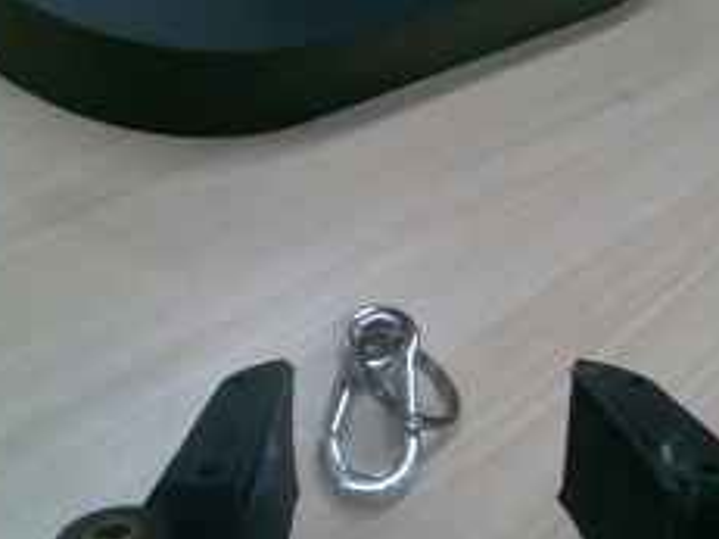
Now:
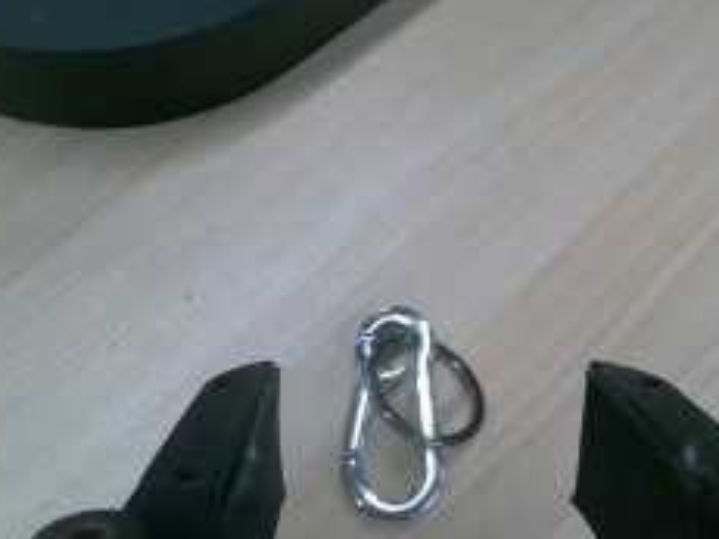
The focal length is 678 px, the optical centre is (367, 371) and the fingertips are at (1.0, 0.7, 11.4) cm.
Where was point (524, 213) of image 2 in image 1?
[503, 261]
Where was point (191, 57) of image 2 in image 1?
[234, 75]
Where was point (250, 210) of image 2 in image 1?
[262, 216]
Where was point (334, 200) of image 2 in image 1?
[337, 223]
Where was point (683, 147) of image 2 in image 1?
[641, 235]
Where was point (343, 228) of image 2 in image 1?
[344, 244]
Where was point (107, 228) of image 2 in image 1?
[130, 208]
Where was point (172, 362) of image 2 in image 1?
[175, 323]
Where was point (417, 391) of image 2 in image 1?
[402, 378]
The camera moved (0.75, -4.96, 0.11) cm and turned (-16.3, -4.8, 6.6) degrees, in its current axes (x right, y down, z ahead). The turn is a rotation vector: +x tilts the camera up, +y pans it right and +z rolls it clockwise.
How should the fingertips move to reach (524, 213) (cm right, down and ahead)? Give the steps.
In image 1: (503, 261)
Lens distortion: small
Corrected for the turn = (503, 261) rotated by (16.3, 4.8, -6.6) degrees = (553, 22)
Parallax in y = 22 - 213 = -191 px
Pixels from centre = 22 - 371 = -349 px
Depth = (focal length × move down - pixels from centre × move ahead) / parallax = (678 × (-4.96) - (-349) × 0.11) / (-191) = (-3362.88 - (-38.39)) / (-191) = -3324.49 / (-191) = 17.4 cm
Right of the camera = (x - centre x) × depth / focal length = (524 - 367) × 17.4 / 678 = 4.0 cm
Down from the camera = (y - centre y) × depth / focal length = (213 - 371) × 17.4 / 678 = -4.1 cm
From the fingertips = (right, down, depth) - fingertips = (4.0, -4.1, 17.4) - (1.0, 0.7, 11.4) = (3.0, -4.8, 6.0) cm
Would closing now pinch that exact spot? no
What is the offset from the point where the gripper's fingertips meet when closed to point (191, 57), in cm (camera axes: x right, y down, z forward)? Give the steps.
In image 1: (234, 75)
Lens distortion: small
Corrected for the turn = (234, 75) rotated by (16.3, 4.8, -6.6) degrees = (222, -168)
Parallax in y = -168 - 57 = -225 px
Pixels from centre = -168 - 371 = -539 px
Depth = (focal length × move down - pixels from centre × move ahead) / parallax = (678 × (-4.96) - (-539) × 0.11) / (-225) = (-3362.88 - (-59.29)) / (-225) = -3303.59 / (-225) = 14.7 cm
Right of the camera = (x - centre x) × depth / focal length = (191 - 367) × 14.7 / 678 = -3.8 cm
Down from the camera = (y - centre y) × depth / focal length = (57 - 371) × 14.7 / 678 = -6.8 cm
From the fingertips = (right, down, depth) - fingertips = (-3.8, -6.8, 14.7) - (1.0, 0.7, 11.4) = (-4.8, -7.5, 3.3) cm
Would closing now pinch that exact spot? no
